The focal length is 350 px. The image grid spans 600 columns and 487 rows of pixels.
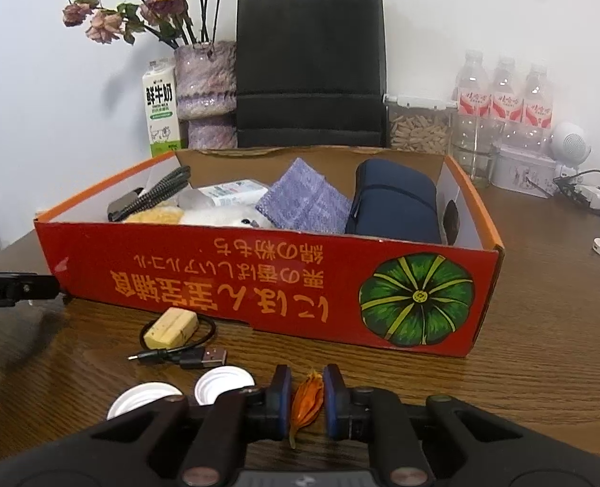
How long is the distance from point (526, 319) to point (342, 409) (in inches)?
7.50

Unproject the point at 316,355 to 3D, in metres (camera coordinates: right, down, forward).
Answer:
(0.009, 0.063, 0.192)

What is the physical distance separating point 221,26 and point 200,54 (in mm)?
138

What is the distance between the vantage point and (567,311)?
0.212m

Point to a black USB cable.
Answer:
[191,357]

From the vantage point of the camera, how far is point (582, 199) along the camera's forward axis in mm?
447

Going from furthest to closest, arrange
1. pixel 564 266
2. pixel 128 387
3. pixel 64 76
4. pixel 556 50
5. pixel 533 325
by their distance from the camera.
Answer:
1. pixel 64 76
2. pixel 556 50
3. pixel 564 266
4. pixel 533 325
5. pixel 128 387

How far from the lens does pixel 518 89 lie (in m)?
0.500

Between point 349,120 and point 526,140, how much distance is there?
31.0 centimetres

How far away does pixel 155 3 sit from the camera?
452 mm

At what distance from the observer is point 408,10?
0.527 metres

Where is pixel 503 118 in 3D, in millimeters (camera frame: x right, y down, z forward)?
(345, -227, 510)

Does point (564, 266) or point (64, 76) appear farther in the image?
point (64, 76)

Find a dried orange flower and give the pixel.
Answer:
(306,401)

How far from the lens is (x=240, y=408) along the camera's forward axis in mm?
81

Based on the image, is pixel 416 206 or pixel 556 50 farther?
pixel 556 50

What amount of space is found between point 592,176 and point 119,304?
0.772 metres

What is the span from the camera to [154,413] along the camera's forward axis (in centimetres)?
7.5

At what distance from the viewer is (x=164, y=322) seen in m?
0.204
